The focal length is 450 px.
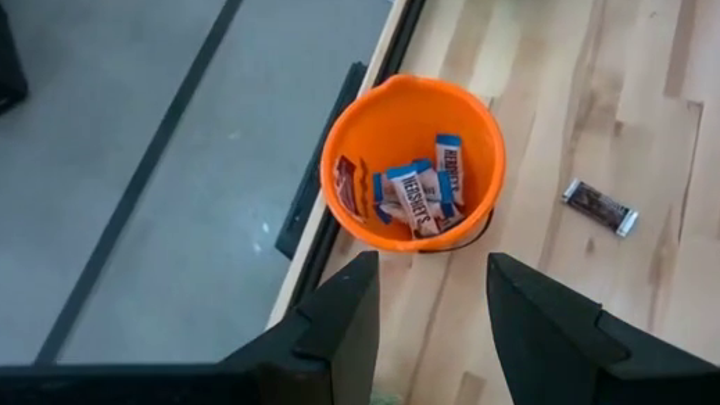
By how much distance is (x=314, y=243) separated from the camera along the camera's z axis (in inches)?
21.17

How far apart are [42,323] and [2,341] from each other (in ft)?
0.53

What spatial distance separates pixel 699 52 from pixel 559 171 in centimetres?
22.6

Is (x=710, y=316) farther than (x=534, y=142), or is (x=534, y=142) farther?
(x=534, y=142)

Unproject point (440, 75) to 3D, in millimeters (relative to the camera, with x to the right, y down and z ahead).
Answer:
(105, -166, 577)

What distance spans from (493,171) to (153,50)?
190.7 centimetres

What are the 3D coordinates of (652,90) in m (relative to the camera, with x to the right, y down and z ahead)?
(0.345, -0.132, 0.500)

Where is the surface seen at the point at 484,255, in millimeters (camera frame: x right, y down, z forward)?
(140, 60, 496)

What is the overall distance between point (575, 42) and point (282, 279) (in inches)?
45.04

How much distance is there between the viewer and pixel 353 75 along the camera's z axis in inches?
40.56

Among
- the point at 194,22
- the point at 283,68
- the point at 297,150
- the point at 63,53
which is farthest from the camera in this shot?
the point at 63,53

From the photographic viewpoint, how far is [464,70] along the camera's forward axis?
570 millimetres

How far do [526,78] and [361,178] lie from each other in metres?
0.25

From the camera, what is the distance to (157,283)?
5.185ft

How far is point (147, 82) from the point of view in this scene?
1866 mm

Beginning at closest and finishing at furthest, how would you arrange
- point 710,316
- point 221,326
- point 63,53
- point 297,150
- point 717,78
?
point 710,316
point 717,78
point 221,326
point 297,150
point 63,53

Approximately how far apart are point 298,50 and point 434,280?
4.639ft

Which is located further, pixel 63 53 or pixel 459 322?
pixel 63 53

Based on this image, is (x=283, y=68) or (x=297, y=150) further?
(x=283, y=68)

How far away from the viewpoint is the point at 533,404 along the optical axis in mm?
79

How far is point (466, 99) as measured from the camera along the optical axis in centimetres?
41.0

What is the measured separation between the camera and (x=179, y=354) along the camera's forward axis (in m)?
1.48

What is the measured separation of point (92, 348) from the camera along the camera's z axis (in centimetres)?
157.6
